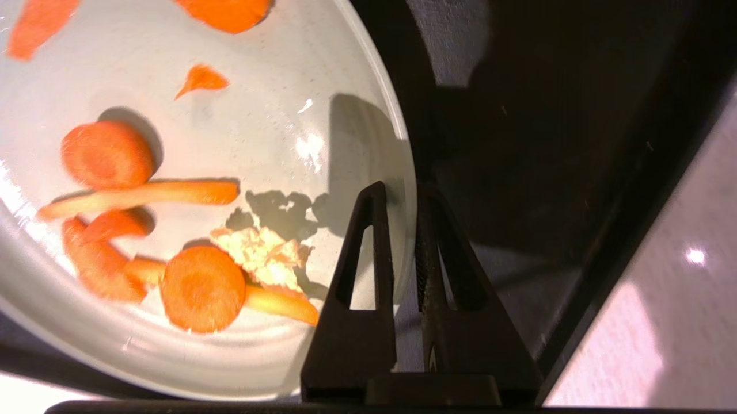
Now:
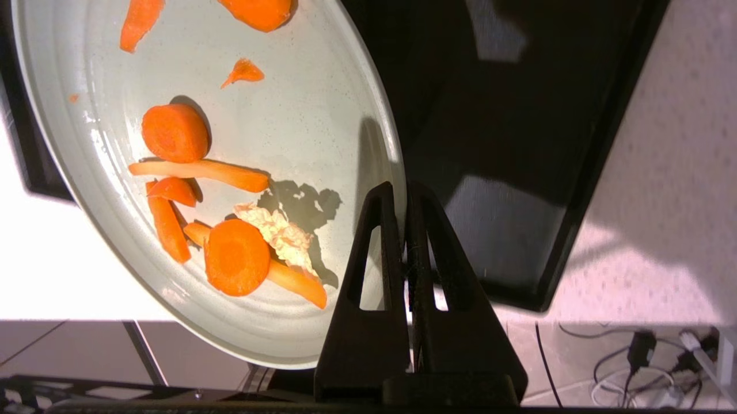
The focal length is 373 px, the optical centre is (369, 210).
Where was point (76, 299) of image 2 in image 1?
out of view
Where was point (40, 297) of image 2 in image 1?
out of view
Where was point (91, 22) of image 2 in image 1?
out of view
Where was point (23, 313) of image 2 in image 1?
out of view
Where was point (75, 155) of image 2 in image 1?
out of view
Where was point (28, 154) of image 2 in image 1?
out of view
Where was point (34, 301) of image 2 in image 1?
out of view
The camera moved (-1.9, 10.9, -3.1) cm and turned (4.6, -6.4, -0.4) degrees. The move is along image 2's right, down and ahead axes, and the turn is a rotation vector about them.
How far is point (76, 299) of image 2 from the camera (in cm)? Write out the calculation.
Same point in image 1: out of view, so can't triangulate
Estimated depth ~ 27.7 cm
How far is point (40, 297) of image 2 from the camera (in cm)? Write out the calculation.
Same point in image 1: out of view, so can't triangulate
Estimated depth ~ 28.5 cm
